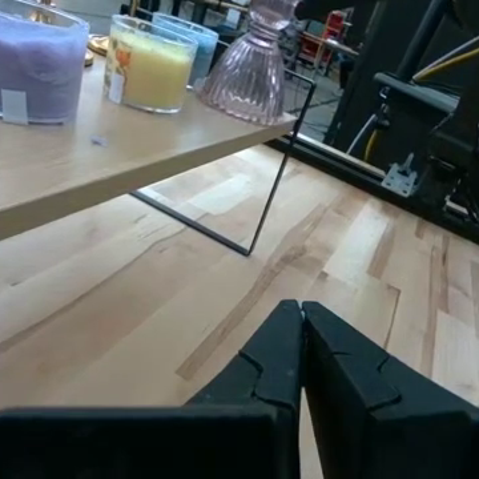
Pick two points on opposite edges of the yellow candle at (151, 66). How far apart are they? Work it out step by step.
Real span ≈ 4.7 cm
Edge pixels: (108, 56), (188, 75)
Apparent span = √((188 - 108)² + (75 - 56)²) = 82 px
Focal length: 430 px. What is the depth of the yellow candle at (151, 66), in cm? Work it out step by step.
Depth = focal length · real span / apparent span = 430 · 4.7 / 82 = 24.6 cm
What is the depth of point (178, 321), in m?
0.286
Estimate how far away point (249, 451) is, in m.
0.036
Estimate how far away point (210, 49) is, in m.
0.320
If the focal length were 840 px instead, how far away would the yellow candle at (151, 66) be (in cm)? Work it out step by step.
Depth = focal length · real span / apparent span = 840 · 4.7 / 82 = 48.1 cm
